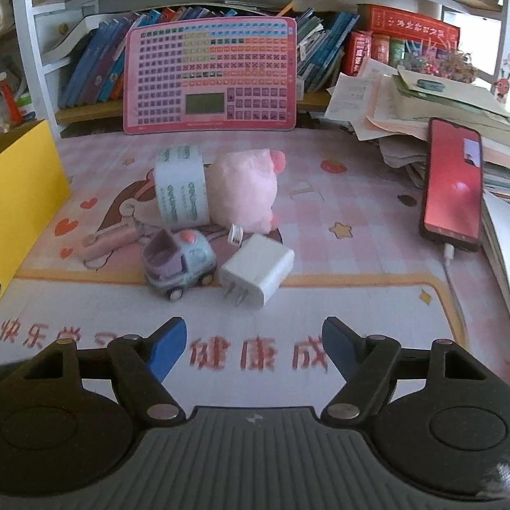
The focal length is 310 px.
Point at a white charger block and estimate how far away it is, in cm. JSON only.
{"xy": [254, 271], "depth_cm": 23.7}
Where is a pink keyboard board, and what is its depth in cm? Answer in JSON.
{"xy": [220, 73], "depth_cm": 46.4}
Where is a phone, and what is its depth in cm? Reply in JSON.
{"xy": [451, 218], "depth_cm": 27.7}
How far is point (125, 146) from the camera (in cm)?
47.3
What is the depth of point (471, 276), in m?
0.259
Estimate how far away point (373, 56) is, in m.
0.512
